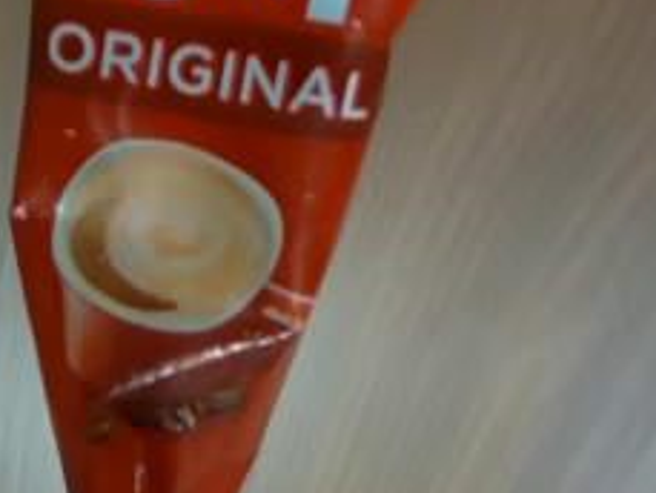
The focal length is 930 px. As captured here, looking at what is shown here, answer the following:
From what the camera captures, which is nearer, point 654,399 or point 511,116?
point 511,116

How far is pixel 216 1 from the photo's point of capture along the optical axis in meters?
0.072

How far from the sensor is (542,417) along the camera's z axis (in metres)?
0.197

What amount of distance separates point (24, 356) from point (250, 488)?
0.192ft

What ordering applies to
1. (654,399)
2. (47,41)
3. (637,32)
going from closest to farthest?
(47,41), (637,32), (654,399)

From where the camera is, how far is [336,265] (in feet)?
0.594

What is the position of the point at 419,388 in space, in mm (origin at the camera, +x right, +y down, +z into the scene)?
(17, 28, 194)

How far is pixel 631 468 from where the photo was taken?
20.2cm

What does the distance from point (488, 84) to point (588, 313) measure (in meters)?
0.049

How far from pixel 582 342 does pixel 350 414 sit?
0.046 meters

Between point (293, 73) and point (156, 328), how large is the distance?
24 mm

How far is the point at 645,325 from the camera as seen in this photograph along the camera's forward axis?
0.611 feet

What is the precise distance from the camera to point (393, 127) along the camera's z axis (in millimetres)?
168

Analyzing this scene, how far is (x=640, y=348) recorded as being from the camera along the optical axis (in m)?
0.189

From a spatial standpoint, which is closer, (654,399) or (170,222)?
(170,222)

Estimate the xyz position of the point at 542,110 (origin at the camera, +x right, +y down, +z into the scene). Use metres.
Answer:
(0.034, -0.023, 0.167)

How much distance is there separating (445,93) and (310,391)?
67 millimetres

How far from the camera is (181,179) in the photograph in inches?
2.92

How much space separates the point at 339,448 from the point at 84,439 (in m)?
0.131

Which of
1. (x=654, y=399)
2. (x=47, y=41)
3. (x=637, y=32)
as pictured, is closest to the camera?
(x=47, y=41)

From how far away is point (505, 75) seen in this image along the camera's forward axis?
164 millimetres

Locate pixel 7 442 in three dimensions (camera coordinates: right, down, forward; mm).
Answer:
(-74, 46, 205)
